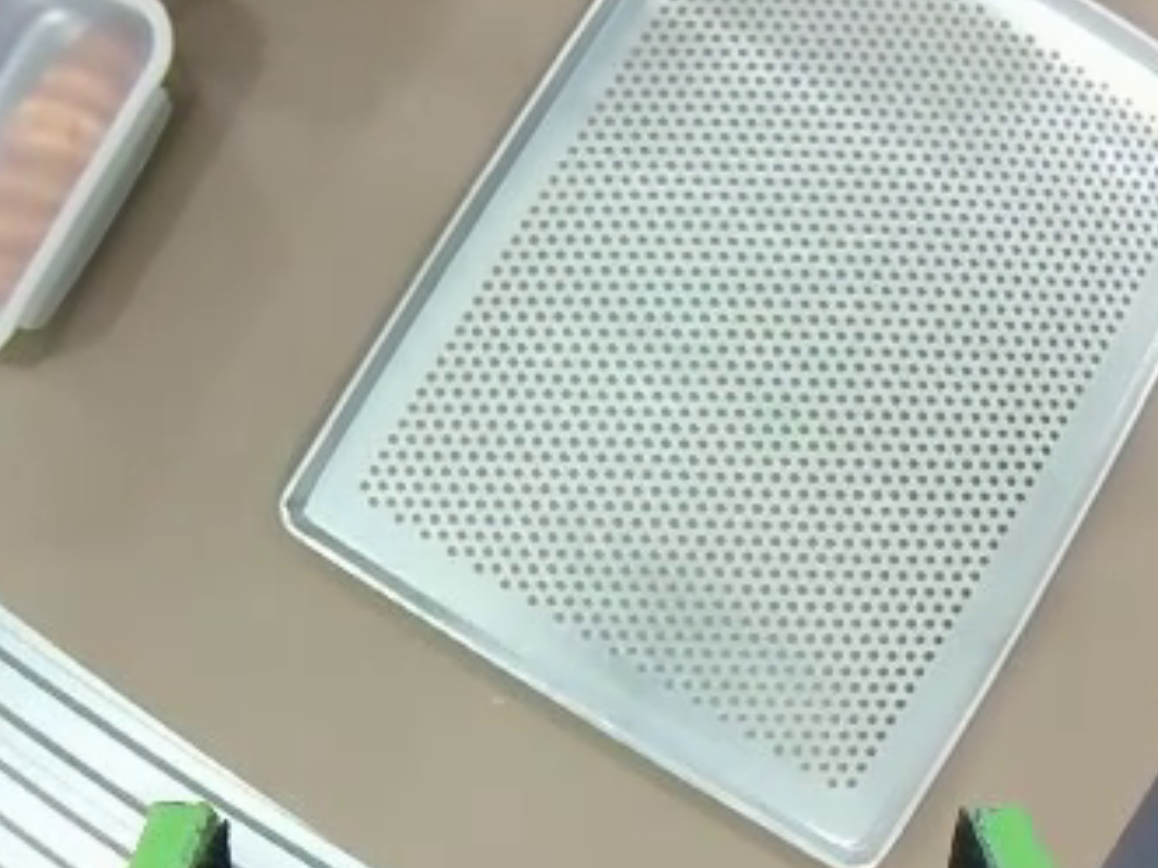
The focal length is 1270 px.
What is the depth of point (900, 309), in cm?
55.0
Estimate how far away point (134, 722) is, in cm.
69.8
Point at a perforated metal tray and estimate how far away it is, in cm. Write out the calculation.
Pixel: (792, 313)
Endpoints: (497, 153), (1085, 513)
Span in the image = √((1085 - 497)² + (513 - 153)²) = 689 px
Actual span ≈ 31.0 cm
Distance = focal length · actual span / span in the image = 1270 · 31.0 / 689 = 57.1 cm
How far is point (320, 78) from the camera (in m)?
0.575
